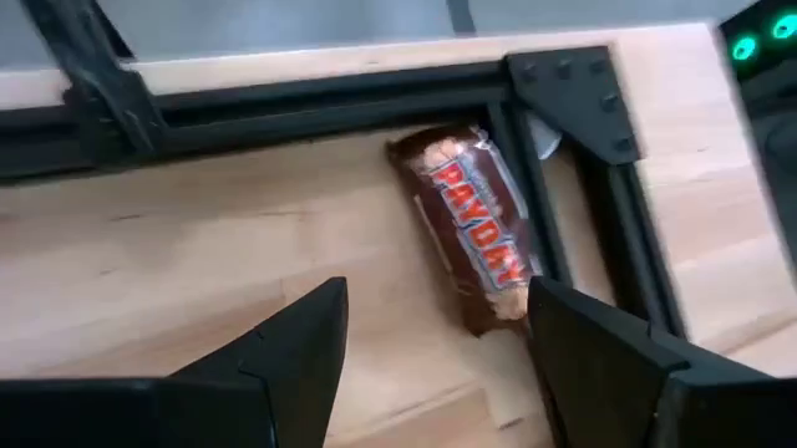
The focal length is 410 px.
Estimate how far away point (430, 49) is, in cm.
18.7
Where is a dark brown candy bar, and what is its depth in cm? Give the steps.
Location: (446, 161)
Edge pixels: (433, 128), (520, 320)
Span in pixels = sqrt((520 - 433)^2 + (320 - 128)^2) = 211 px
Real span: about 8.9 cm
Distance from the camera = focal length * real span / span in pixels = 410 * 8.9 / 211 = 17.3 cm
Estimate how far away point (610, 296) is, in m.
0.196
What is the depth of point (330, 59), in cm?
17.3
